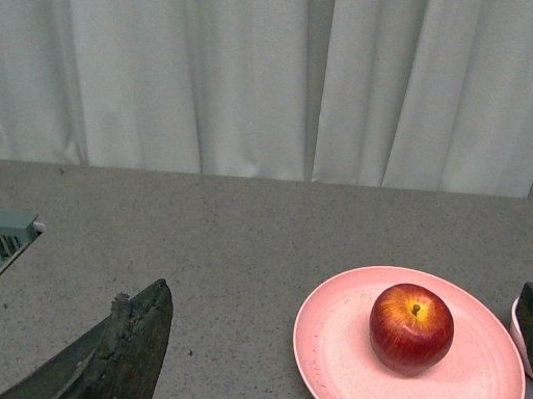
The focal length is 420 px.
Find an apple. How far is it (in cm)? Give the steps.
Position in the image: (410, 322)
Endpoints: (390, 368), (429, 289)
Size in pixels = √((429 − 390)² + (368 − 289)²) = 88 px
Physical size ≈ 8.3 cm
Distance from the camera = focal length × physical size / size in pixels = 420 × 8.3 / 88 = 39.6 cm
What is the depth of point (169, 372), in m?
0.401
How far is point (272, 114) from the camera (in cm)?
68.3
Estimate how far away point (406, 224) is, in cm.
64.8
